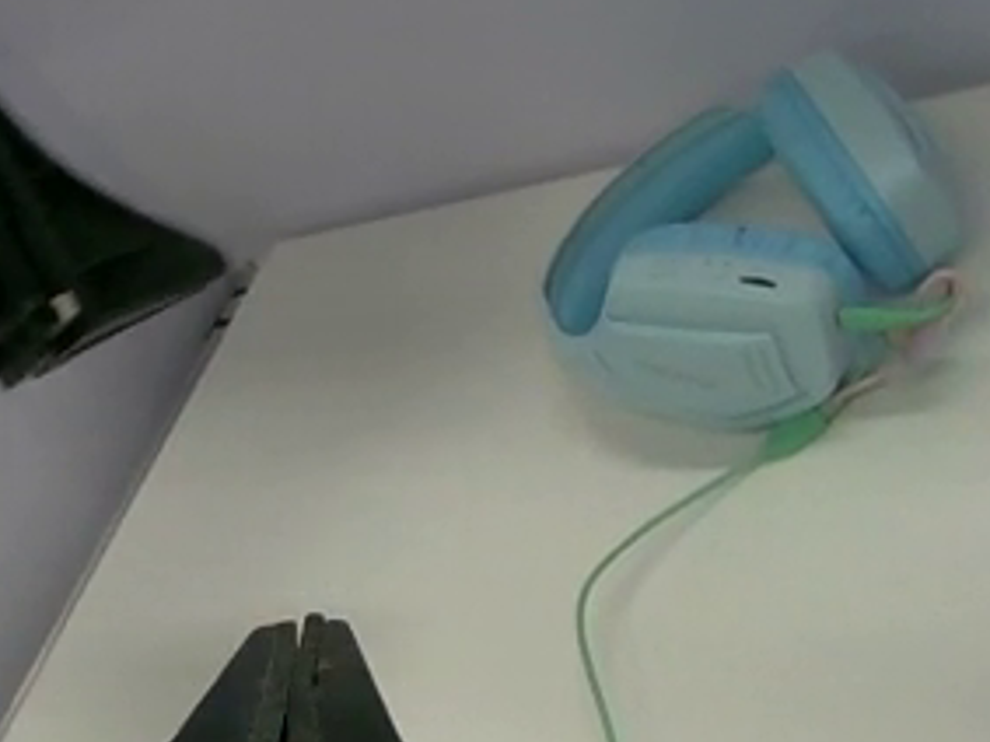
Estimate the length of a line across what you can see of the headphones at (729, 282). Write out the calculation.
Physical size ≈ 17.2 cm
Endpoints: (587, 381), (933, 142)
Apparent size = √((933 - 587)² + (381 - 142)²) = 421 px
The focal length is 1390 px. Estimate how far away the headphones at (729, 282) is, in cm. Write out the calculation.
Distance from the camera = focal length × physical size / apparent size = 1390 × 17.2 / 421 = 56.8 cm
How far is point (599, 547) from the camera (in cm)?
63.0
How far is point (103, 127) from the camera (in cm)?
99.8
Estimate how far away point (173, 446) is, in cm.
94.8
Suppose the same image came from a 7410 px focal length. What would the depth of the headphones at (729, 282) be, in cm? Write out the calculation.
Distance from the camera = focal length × physical size / apparent size = 7410 × 17.2 / 421 = 302.7 cm
